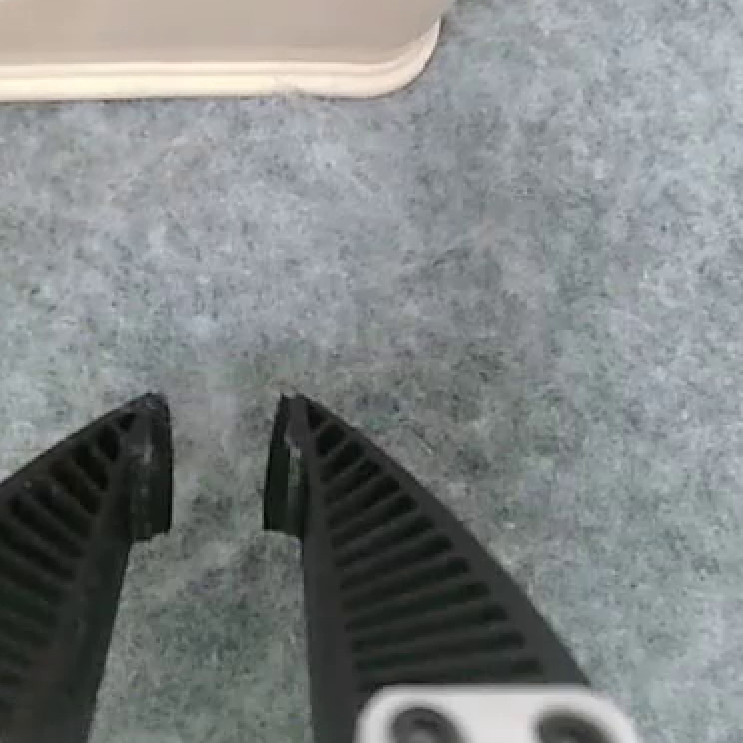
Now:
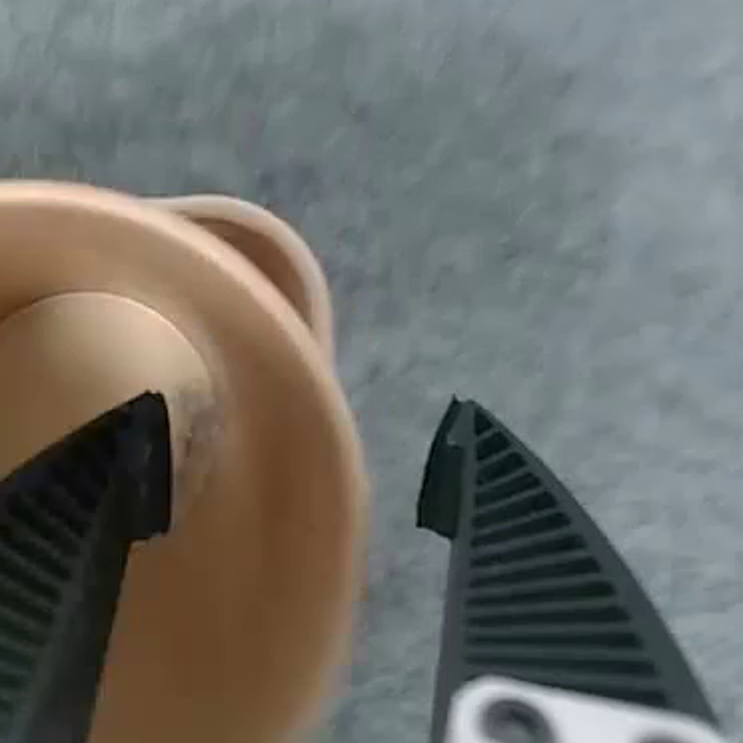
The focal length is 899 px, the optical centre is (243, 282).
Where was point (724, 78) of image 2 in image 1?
out of view
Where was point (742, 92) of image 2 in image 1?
out of view
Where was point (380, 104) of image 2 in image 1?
out of view
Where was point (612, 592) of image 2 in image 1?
on the gripper
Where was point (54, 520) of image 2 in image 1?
on the gripper
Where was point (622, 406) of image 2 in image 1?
out of view
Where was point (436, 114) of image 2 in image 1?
out of view
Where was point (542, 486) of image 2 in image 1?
on the gripper
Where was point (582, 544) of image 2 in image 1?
on the gripper
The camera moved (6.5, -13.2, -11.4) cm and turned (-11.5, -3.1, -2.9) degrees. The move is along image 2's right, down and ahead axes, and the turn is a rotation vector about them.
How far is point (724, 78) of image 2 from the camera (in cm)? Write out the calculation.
Same point in image 1: out of view, so can't triangulate
Depth by eye ≈ 30.9 cm
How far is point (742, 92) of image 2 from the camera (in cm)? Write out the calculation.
Same point in image 1: out of view, so can't triangulate
Depth by eye ≈ 31.0 cm
